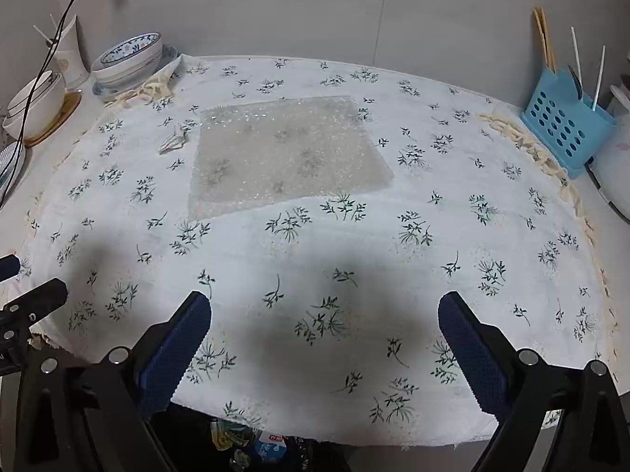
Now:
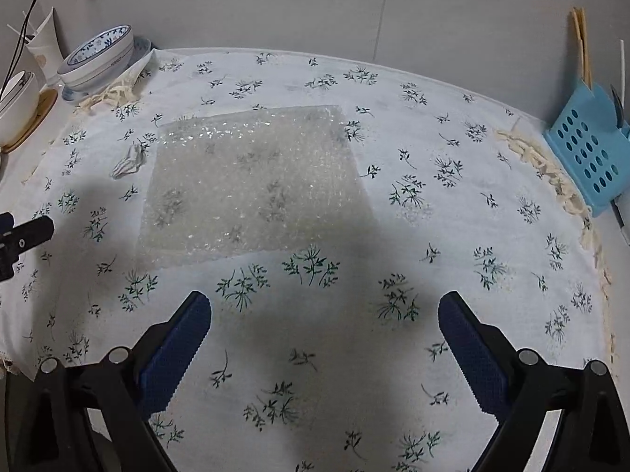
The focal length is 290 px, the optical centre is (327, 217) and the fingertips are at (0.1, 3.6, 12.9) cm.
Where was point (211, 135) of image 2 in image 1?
[247, 118]
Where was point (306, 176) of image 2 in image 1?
[331, 146]
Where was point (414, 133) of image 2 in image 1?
[412, 116]
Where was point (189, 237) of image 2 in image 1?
[239, 190]
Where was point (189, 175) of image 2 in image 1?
[232, 147]
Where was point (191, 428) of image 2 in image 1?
[245, 350]
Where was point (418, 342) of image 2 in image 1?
[436, 262]
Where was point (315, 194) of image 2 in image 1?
[340, 158]
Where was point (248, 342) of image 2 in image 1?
[296, 266]
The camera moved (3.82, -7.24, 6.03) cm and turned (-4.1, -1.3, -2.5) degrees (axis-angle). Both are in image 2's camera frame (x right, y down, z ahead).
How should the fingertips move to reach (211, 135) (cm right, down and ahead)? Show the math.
In image 1: (247, 118)
Lens distortion: too large to triangulate
Depth ≈ 30.6 cm
Right of the camera ≈ -13.4 cm
Down from the camera ≈ -9.4 cm
From the fingertips = (right, down, depth) − fingertips = (-13.4, -9.4, 30.6) − (0.1, 3.6, 12.9) = (-13.5, -13.0, 17.7) cm
Between the fingers? no
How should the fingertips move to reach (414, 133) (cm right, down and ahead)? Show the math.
In image 1: (412, 116)
Lens distortion: too large to triangulate
Depth ≈ 32.7 cm
Right of the camera ≈ 10.4 cm
Down from the camera ≈ -10.0 cm
From the fingertips = (right, down, depth) − fingertips = (10.4, -10.0, 32.7) − (0.1, 3.6, 12.9) = (10.3, -13.6, 19.8) cm
Between the fingers? no
